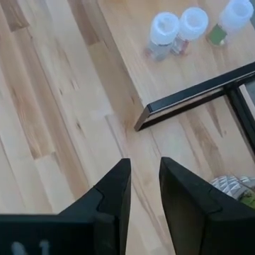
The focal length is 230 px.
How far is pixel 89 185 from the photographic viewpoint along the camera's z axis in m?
0.433

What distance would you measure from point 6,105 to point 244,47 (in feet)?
1.400

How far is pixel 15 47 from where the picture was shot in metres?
0.464

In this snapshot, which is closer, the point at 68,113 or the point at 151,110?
the point at 151,110

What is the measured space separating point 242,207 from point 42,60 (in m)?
0.477

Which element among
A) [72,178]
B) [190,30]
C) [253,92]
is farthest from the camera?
[253,92]

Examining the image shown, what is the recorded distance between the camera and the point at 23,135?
17.29 inches

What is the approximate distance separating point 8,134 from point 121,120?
0.720 feet

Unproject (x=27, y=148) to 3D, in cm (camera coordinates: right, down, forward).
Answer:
(-19.0, 4.0, 43.6)

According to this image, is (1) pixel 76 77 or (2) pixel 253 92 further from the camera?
(2) pixel 253 92

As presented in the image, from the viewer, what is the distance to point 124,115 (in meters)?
0.457

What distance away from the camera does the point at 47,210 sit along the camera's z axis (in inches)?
16.59

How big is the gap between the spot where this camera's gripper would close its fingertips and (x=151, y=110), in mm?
175

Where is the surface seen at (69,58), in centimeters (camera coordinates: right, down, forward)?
(-11.7, -14.0, 46.8)

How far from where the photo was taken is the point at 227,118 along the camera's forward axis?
46.9 cm

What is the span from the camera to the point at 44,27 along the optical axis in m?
0.474

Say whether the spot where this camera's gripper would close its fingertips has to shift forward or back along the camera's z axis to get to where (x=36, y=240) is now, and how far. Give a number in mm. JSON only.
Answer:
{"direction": "back", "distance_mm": 73}

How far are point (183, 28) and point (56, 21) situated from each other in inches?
12.50

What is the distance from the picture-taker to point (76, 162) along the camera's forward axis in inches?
17.24

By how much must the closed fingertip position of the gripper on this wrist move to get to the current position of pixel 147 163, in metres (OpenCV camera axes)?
(0.028, 0.050, 0.337)

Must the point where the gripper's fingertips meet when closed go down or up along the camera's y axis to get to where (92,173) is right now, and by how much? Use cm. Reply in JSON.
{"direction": "down", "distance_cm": 6.7}

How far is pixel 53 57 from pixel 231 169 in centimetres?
42.0

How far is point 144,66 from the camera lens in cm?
31.9

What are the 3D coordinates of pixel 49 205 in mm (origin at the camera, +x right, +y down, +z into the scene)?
(-145, 144, 423)

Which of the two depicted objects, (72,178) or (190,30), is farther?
(72,178)

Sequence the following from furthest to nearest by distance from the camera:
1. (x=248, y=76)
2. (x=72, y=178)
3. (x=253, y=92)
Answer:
(x=253, y=92)
(x=72, y=178)
(x=248, y=76)

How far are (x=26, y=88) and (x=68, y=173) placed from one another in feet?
0.620
